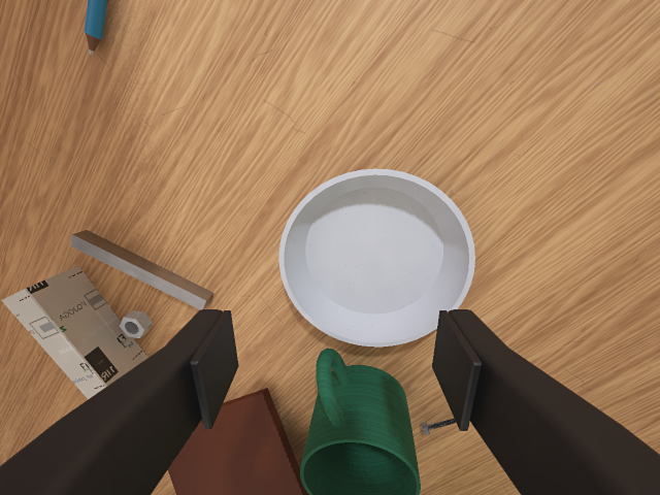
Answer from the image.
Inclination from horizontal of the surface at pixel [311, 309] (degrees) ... 67
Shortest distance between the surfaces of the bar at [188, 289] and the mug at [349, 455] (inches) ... 3.7
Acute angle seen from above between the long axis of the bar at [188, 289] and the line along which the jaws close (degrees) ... 27
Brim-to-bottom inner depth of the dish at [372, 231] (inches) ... 0.8
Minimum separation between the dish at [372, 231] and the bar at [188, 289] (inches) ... 2.7
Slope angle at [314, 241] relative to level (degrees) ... 0
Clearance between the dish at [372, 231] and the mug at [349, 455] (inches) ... 0.3
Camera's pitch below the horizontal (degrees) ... 68
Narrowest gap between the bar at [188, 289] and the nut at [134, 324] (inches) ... 1.5
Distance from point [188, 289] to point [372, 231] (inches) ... 5.6
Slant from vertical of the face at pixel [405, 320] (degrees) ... 29
